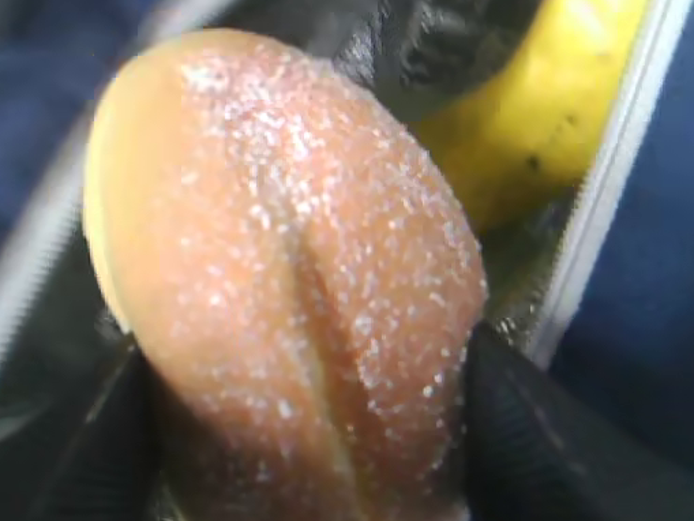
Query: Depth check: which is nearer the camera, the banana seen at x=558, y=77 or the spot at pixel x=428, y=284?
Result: the spot at pixel x=428, y=284
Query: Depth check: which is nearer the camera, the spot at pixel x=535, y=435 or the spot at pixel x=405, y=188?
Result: the spot at pixel x=535, y=435
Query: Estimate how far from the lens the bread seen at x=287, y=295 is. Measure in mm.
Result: about 97 millimeters
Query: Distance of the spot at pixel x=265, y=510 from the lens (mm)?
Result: about 106 millimeters
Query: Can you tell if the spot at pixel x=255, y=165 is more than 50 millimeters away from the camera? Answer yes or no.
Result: yes
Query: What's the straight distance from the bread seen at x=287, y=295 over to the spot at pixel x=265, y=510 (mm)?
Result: about 35 millimeters
